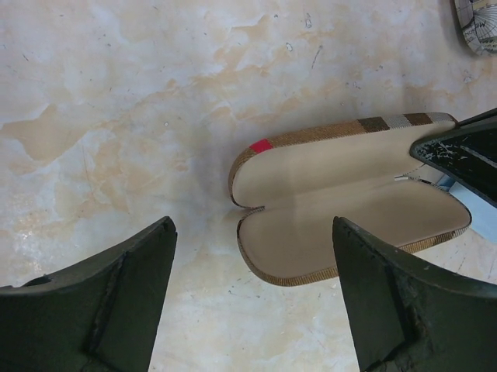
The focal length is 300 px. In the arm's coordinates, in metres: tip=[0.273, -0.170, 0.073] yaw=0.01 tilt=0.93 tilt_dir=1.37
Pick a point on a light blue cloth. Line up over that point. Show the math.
Light blue cloth: at (484, 213)
Spot straight below the gripper: (231, 217)
Error right in the picture ≈ 0.220 m
Error up in the picture ≈ -0.001 m
Picture right, in the arm's axes = (cos(yaw), sin(yaw)) = (cos(0.01), sin(0.01)) = (1.000, 0.010)
Picture up, in the arm's axes = (-sin(yaw), cos(yaw)) = (-0.010, 1.000)
Move = error right · picture right + error up · picture up = 0.220 · (1.000, 0.010) + (-0.001) · (-0.010, 1.000) = (0.220, 0.001) m
Target = tip + move = (0.273, -0.170) + (0.220, 0.001) = (0.493, -0.169) m
Length of the move = √(0.220² + 0.001²) = 0.220 m
Lined up to begin with (within 0.02 m)? 0.220 ≥ 0.02, so no
